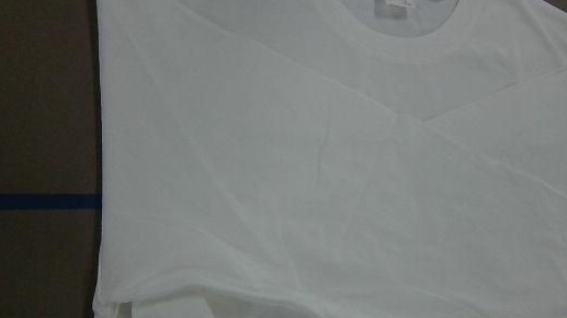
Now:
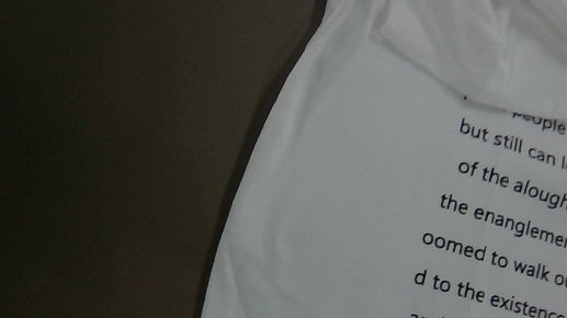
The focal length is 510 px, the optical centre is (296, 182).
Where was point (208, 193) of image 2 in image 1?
out of view
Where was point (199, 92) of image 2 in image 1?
out of view
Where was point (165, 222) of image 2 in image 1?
out of view
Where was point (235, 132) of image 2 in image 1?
out of view
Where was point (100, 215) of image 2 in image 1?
out of view
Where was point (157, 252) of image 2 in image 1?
out of view
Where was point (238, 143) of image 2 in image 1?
out of view
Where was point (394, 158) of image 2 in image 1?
out of view
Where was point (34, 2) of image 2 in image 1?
out of view
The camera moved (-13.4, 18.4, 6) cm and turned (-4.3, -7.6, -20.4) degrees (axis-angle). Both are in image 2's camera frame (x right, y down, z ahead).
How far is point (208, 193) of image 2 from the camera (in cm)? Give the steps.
Same point in image 1: out of view, so can't triangulate
Estimated depth ≈ 24.9 cm
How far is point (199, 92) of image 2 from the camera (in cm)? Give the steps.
Same point in image 1: out of view, so can't triangulate
Estimated depth ≈ 25.1 cm
